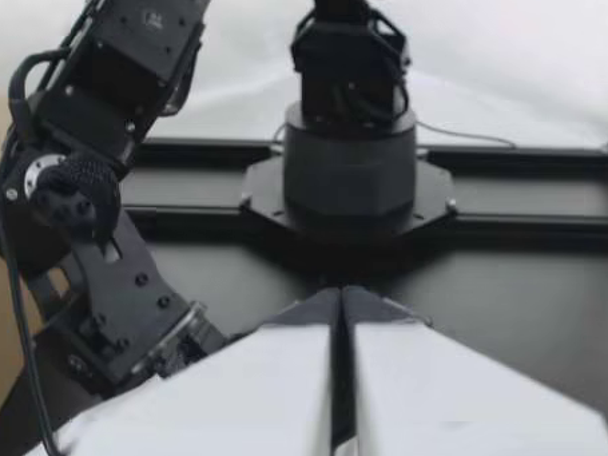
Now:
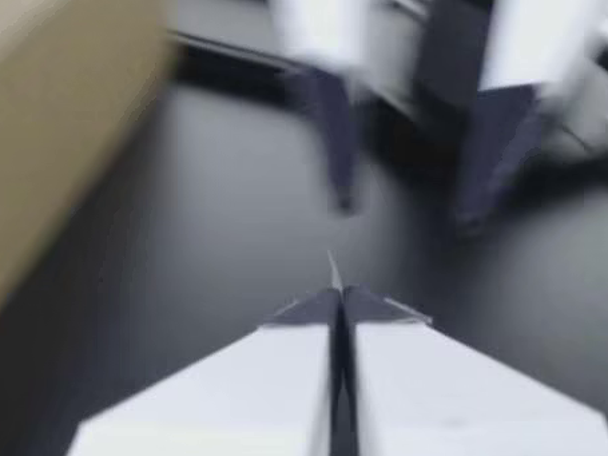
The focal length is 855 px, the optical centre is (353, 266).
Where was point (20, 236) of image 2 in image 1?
[4, 360]
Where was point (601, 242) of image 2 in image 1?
[443, 283]
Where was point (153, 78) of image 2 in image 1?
hidden
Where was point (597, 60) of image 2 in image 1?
[427, 159]
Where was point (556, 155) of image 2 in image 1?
[398, 229]
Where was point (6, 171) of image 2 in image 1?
out of view
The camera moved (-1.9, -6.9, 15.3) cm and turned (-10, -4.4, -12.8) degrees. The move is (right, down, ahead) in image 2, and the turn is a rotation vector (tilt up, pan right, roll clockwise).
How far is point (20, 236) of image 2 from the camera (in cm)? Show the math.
Match in image 1: (4, 360)
Lens distortion: small
Corrected for the turn = (4, 360) rotated by (10, 4.4, 12.8) degrees = (82, 140)
Parallax in y = 140 - 236 = -96 px
Pixels from centre = 140 - 266 = -126 px
Depth = (focal length * move down - pixels from centre * move ahead) / parallax = (855 * (-6.9) - (-126) * 15.3) / (-96) = (-5899.5 - (-1927.8)) / (-96) = -3971.7 / (-96) = 41.4 cm
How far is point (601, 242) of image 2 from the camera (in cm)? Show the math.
Match in image 1: (443, 283)
Lens distortion: small
Corrected for the turn = (443, 283) rotated by (10, 4.4, 12.8) degrees = (522, 161)
Parallax in y = 161 - 242 = -81 px
Pixels from centre = 161 - 266 = -105 px
Depth = (focal length * move down - pixels from centre * move ahead) / parallax = (855 * (-6.9) - (-105) * 15.3) / (-81) = (-5899.5 - (-1606.5)) / (-81) = -4293 / (-81) = 53.0 cm
